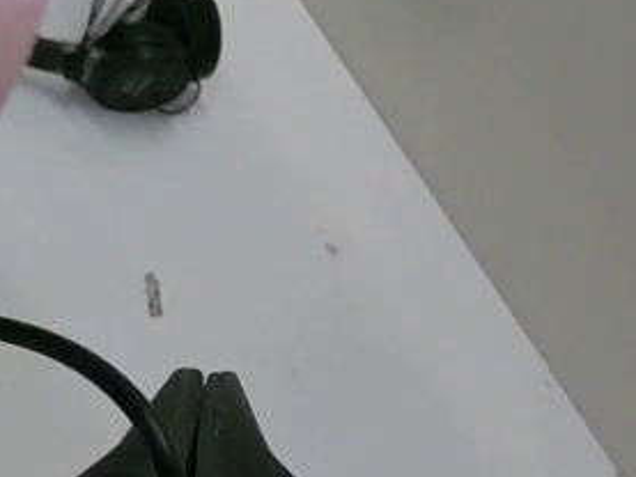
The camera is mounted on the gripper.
Weighing the point at (230,429) against the point at (214,356) for camera distance, the nearer is the point at (230,429).
Weighing the point at (616,232) against the point at (182,407) for camera distance, the nearer is the point at (182,407).
The distance separating the point at (370,241) and the point at (522,267) is roughly 0.137 metres.
A string stretched from the point at (214,356) to the point at (182,407) would measure 0.467 metres.
The point at (370,241) has a depth from the camera of 0.721 metres.
In the real scene, the point at (616,232) and the point at (230,429) are separated by 0.638 metres, point to point.
